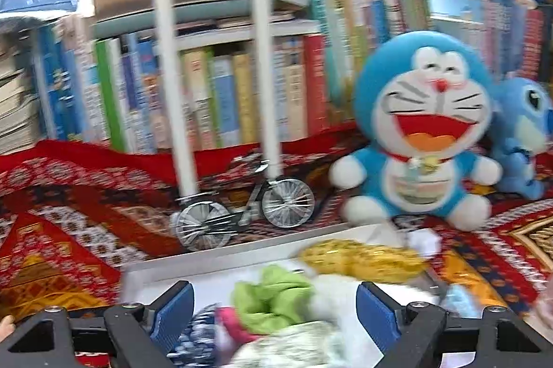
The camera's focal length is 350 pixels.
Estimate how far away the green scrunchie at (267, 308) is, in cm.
28.5
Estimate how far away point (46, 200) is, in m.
0.347
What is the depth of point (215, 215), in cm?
42.1
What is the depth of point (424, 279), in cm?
31.5
